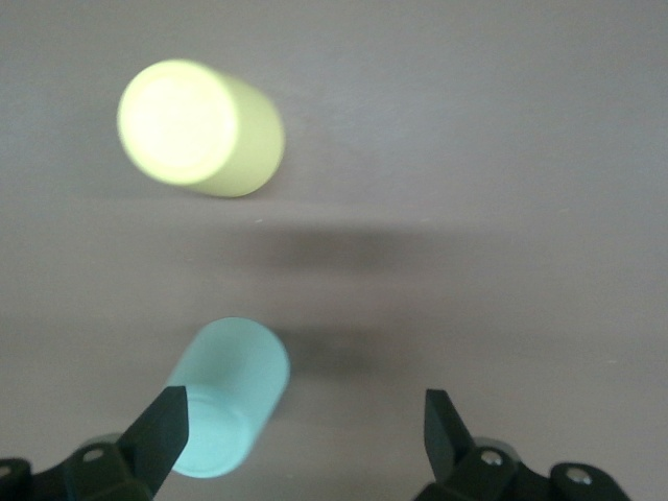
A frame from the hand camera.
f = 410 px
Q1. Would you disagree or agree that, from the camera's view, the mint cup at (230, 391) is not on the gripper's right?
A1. Agree.

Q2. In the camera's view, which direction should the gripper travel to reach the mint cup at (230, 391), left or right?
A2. Left.

